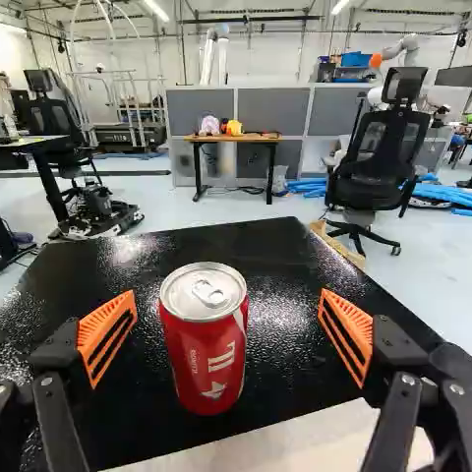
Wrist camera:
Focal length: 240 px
The physical length of the red can comes to roughly 11cm.
The range from the camera to the small wooden table is 236cm.
A gripper closing on the red can needs an opening of about 5cm.
The picture puts the office chair at a depth of 153cm.
